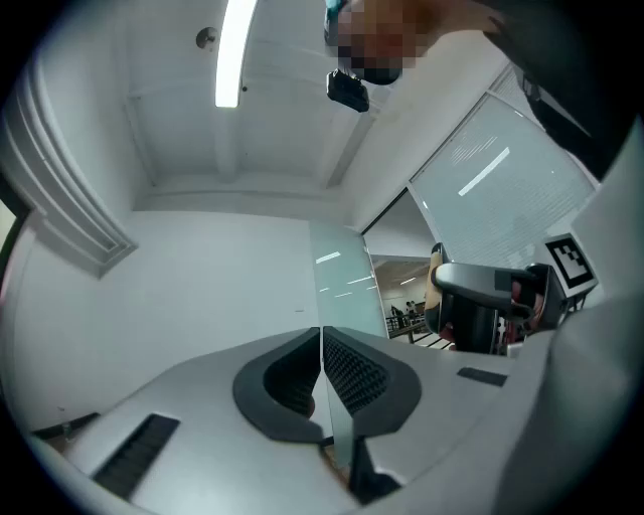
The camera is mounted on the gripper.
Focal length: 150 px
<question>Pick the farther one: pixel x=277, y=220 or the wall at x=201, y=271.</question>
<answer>pixel x=277, y=220</answer>
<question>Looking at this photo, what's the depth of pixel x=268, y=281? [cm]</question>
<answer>139.1 cm</answer>
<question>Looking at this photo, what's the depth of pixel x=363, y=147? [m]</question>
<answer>1.842 m</answer>
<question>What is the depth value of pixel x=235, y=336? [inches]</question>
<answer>44.0 in</answer>
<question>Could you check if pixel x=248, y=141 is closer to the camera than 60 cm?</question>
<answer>no</answer>
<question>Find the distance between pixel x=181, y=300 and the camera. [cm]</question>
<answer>104.3 cm</answer>
